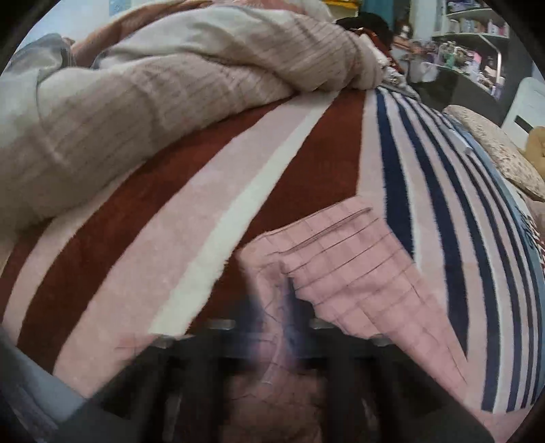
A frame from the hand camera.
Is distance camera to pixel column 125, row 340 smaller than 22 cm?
yes

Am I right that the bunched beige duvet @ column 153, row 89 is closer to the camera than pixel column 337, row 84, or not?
yes

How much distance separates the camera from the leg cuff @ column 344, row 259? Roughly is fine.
roughly 14 cm

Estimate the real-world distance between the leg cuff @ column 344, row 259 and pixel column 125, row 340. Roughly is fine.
roughly 16 cm

